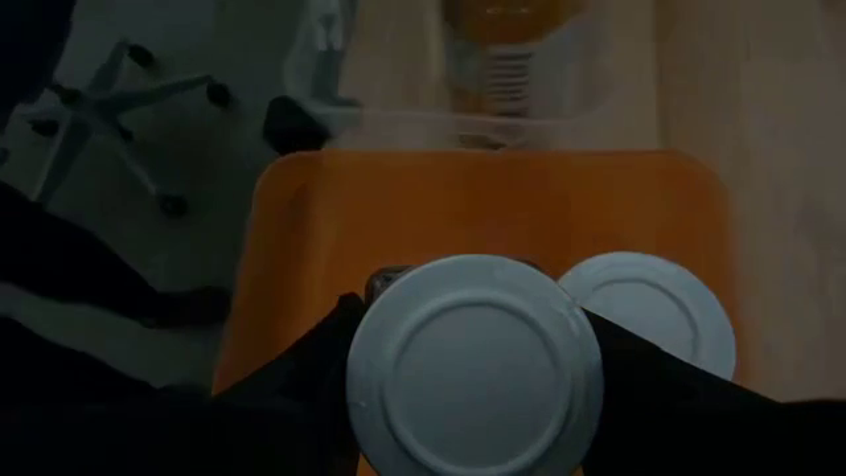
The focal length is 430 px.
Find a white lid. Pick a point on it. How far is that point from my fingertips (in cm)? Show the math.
Where the fingertips would meet: pixel (467, 313), depth ≈ 10.9 cm
White lid: pixel (473, 365), depth ≈ 7.5 cm
Ahead = object depth - fingertip depth = 7.5 - 10.9 = -3.4 cm
Right of the fingertips ≈ -0.2 cm
Down from the fingertips ≈ 0.3 cm
Straight-line distance = √(ahead² + right² + down²) = √((-3.4)² + (-0.2)² + 0.3²) = 3.4 cm
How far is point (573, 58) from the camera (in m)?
0.253
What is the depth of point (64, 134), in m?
1.211
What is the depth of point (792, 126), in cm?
22.0
